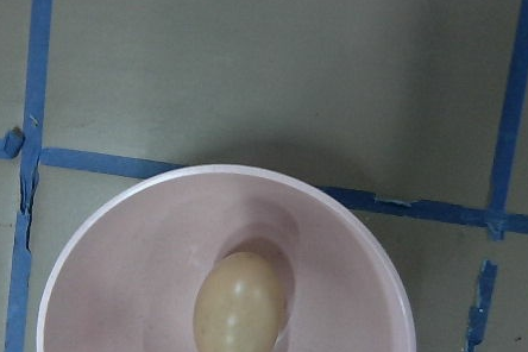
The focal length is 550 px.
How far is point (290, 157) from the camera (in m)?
0.277
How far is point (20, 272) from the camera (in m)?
0.285
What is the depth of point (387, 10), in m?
0.266
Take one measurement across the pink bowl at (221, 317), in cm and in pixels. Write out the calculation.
Real size ≈ 14.5 cm
Endpoints: (38, 317), (412, 317)
Size in the image = 412 − 38 = 374 px
